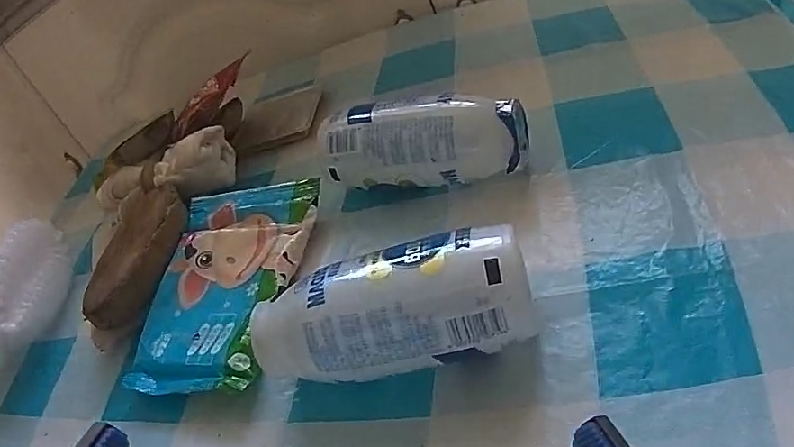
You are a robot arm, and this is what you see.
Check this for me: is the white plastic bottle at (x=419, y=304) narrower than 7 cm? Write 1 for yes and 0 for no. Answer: 1
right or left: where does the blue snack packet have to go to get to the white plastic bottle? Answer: Right
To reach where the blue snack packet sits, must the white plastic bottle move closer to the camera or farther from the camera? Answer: Farther
